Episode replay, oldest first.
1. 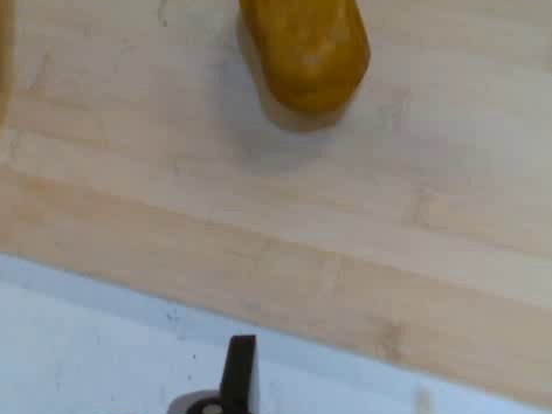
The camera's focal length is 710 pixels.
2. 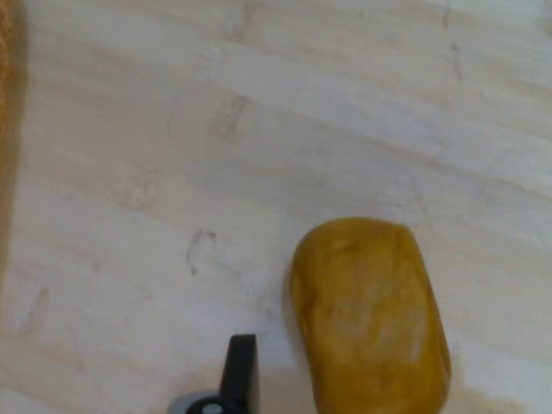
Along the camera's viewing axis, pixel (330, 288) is 10.6 in out.
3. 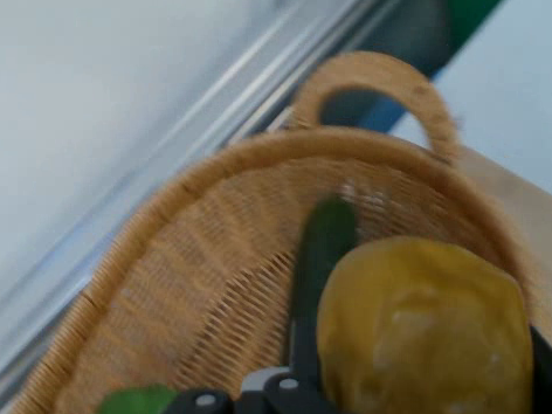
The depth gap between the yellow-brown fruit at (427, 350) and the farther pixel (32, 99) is 16.3 in.
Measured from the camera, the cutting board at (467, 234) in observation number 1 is 14.6 in away.
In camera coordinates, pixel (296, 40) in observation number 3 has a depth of 27.0 in.
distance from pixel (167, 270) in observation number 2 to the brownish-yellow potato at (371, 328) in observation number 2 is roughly 4.5 in
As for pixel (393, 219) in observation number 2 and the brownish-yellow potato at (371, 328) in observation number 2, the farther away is pixel (393, 219) in observation number 2.
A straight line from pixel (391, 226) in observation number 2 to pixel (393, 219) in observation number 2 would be 1.5 in long.
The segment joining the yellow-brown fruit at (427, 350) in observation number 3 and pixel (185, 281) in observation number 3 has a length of 14.7 in.
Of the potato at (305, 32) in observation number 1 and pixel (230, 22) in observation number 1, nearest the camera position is the potato at (305, 32) in observation number 1.
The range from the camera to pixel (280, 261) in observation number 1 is 15.1 in.
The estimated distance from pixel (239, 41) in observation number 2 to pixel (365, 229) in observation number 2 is 5.2 in.
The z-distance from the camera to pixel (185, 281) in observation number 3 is 19.9 in.
